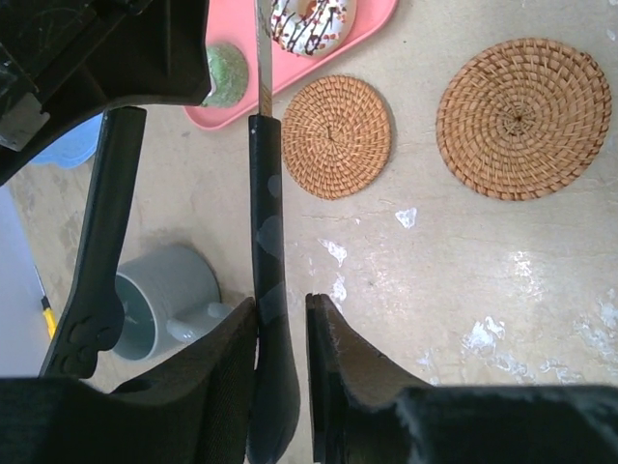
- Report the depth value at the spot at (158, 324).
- The spot at (158, 324) sits 36.1 centimetres from the camera.
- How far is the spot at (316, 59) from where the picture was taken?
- Along the camera's viewing axis, the spot at (316, 59) is 33.6 centimetres out.
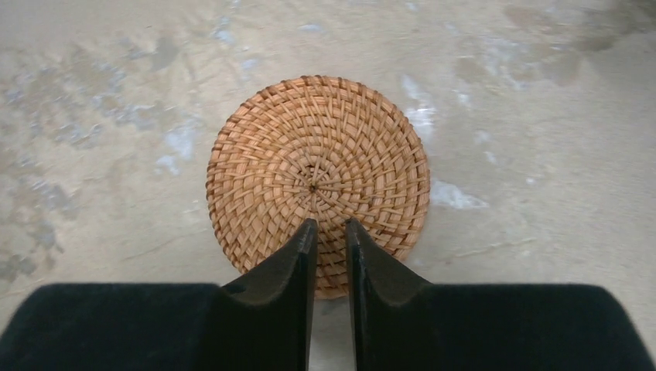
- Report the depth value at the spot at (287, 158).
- The spot at (287, 158) sits 15.9 centimetres from the camera.
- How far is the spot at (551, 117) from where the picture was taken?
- Along the camera's viewing axis, the spot at (551, 117) is 15.6 centimetres out.
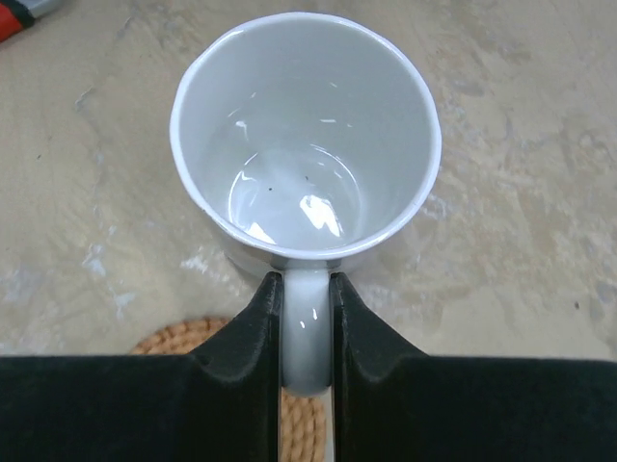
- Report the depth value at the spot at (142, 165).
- The spot at (142, 165) sits 22.2 centimetres from the camera.
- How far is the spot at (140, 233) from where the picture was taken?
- Along the camera's viewing axis, the spot at (140, 233) is 21.4 centimetres out.
